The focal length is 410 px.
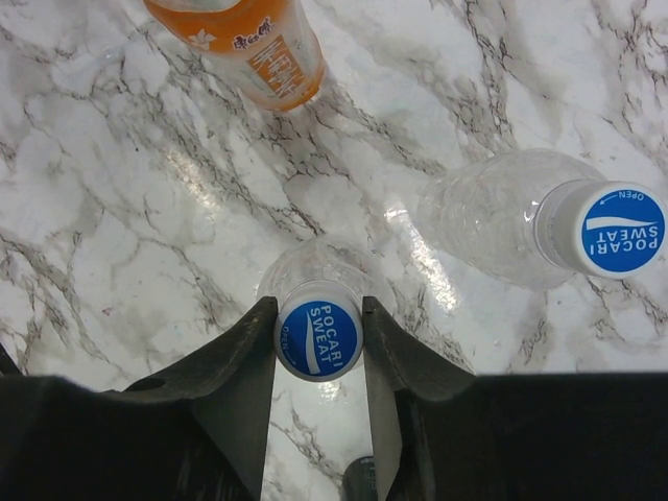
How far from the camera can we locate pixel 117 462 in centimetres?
4.7

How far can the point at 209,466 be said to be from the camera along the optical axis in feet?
0.226

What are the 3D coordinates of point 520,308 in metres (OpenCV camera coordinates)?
(0.152, 0.046, 0.339)

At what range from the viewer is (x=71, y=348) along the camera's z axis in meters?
0.372

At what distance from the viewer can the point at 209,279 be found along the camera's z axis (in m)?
0.353

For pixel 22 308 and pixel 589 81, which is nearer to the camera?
pixel 589 81

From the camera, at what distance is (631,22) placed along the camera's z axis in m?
0.302

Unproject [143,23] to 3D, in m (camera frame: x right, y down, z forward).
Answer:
(-0.155, -0.184, 0.325)

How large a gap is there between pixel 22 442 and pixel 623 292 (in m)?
0.396

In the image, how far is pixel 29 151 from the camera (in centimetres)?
34.8

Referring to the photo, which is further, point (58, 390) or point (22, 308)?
point (22, 308)

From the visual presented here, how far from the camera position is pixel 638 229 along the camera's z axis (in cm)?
11.8

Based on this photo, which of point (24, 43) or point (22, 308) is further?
point (22, 308)

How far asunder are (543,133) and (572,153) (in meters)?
0.028

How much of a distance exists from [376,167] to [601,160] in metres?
0.176

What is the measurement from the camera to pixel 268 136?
0.332 m

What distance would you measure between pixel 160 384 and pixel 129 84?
336mm
